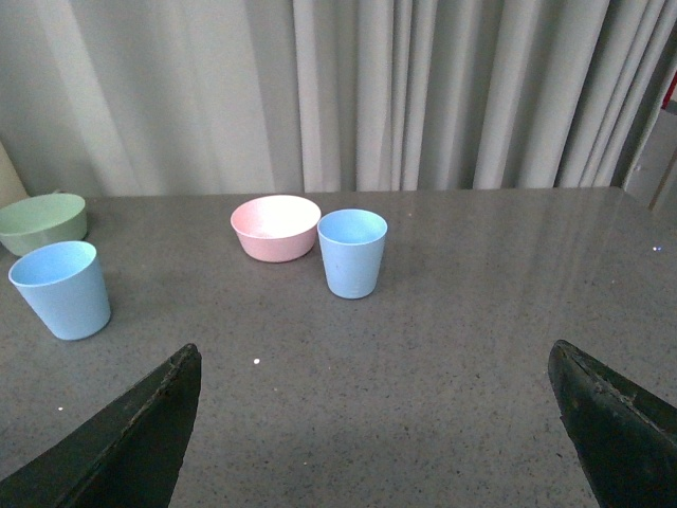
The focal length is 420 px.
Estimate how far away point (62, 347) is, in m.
0.425
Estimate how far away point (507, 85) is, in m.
0.641
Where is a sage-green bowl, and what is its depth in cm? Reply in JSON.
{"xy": [43, 211], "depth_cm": 62.7}
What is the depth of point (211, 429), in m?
0.346
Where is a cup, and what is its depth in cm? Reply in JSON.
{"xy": [61, 285], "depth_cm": 38.9}
